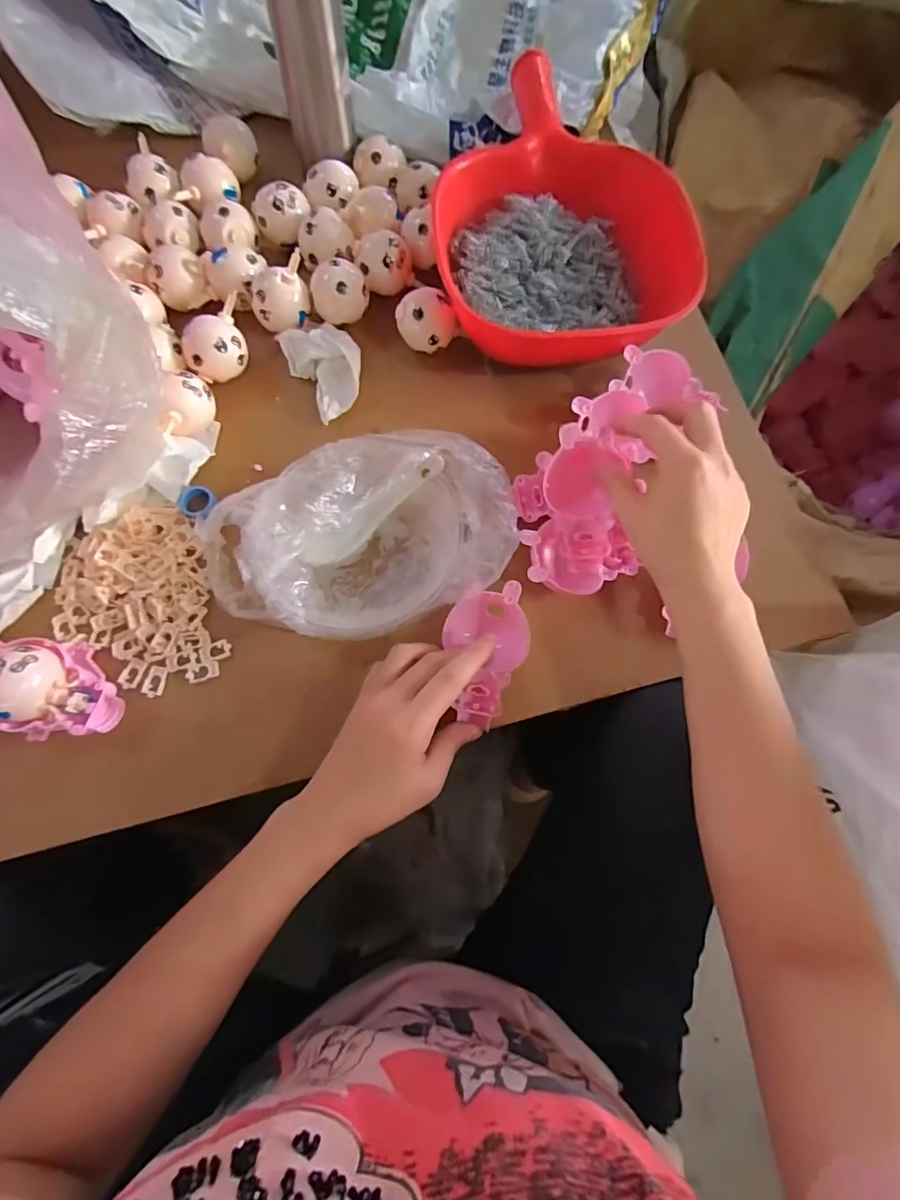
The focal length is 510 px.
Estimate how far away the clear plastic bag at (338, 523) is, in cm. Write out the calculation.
Edge pixels: (215, 598), (507, 474)
Physical size ≈ 23.0 cm
Size in pixels = √((507 − 215)² + (598 − 474)²) = 317 px
Distance = focal length × physical size / size in pixels = 510 × 23.0 / 317 = 37.0 cm
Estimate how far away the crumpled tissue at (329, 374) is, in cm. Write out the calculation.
Edge pixels: (287, 330), (343, 414)
Physical size ≈ 8.5 cm
Size in pixels = √((343 − 287)² + (414 − 330)²) = 101 px
Distance = focal length × physical size / size in pixels = 510 × 8.5 / 101 = 42.9 cm
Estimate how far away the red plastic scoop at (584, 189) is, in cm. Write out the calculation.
Edge pixels: (458, 156), (652, 338)
Physical size ≈ 23.2 cm
Size in pixels = √((652 − 458)² + (338 − 156)²) = 266 px
Distance = focal length × physical size / size in pixels = 510 × 23.2 / 266 = 44.5 cm
